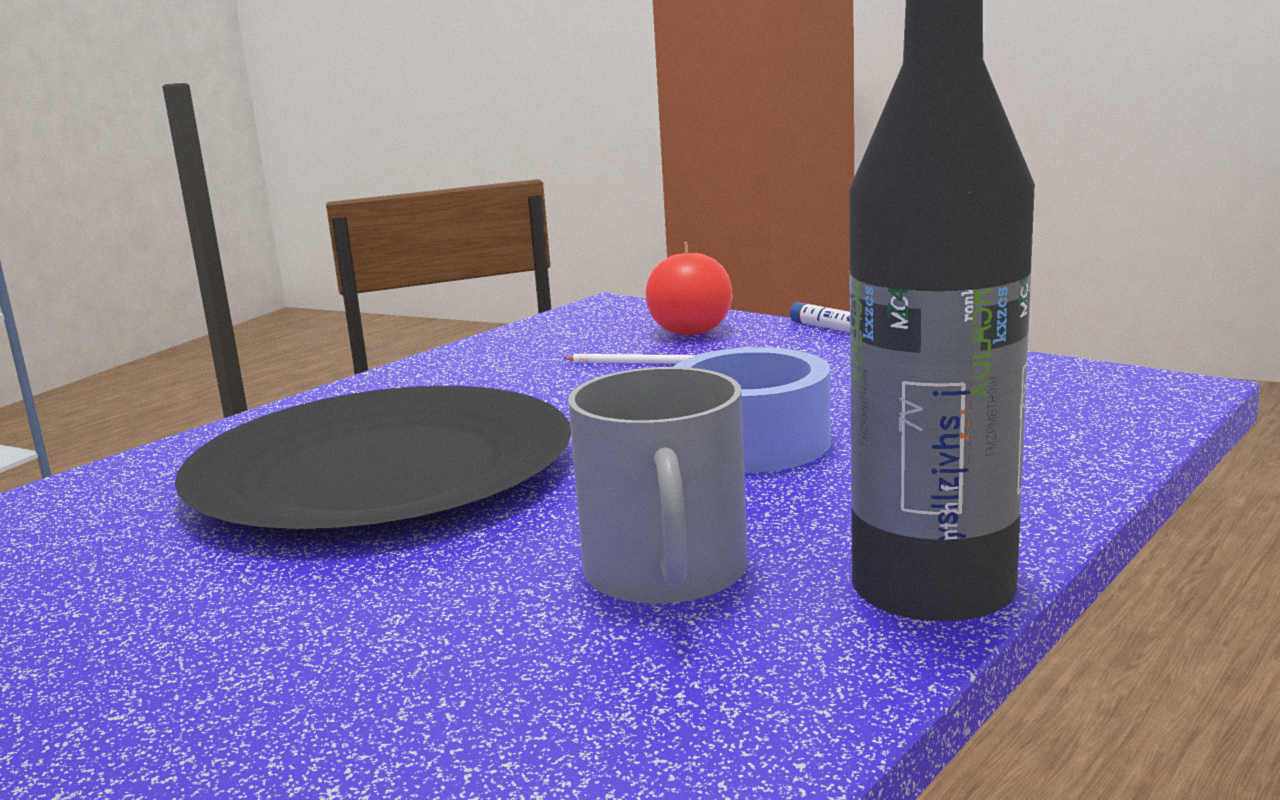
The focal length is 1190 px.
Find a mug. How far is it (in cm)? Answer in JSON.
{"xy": [634, 472], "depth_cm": 53.8}
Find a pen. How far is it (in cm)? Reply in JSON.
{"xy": [627, 358], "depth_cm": 92.3}
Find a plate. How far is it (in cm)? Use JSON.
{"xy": [373, 457], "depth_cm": 75.4}
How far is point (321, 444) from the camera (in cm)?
78.3
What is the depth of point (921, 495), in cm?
50.9
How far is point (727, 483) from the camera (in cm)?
55.4
